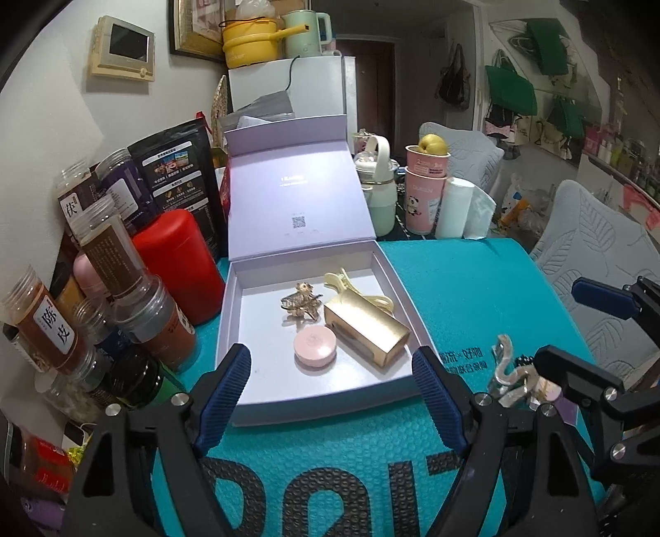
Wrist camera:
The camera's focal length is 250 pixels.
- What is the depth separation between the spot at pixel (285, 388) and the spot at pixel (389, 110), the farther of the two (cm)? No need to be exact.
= 286
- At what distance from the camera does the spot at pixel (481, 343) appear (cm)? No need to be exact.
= 29
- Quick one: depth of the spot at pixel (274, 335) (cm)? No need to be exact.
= 32
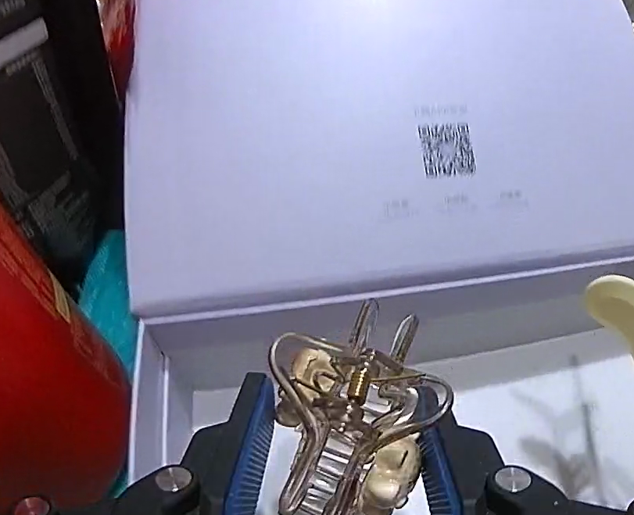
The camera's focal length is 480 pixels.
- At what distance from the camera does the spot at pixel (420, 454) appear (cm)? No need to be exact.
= 10
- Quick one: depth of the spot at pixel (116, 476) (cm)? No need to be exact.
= 16
